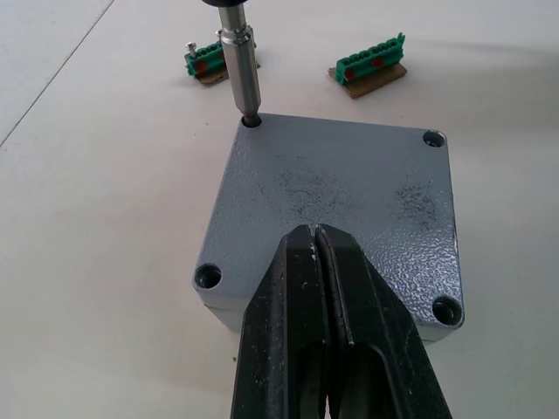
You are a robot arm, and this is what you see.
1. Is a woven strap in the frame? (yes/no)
no
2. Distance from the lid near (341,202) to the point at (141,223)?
103 mm
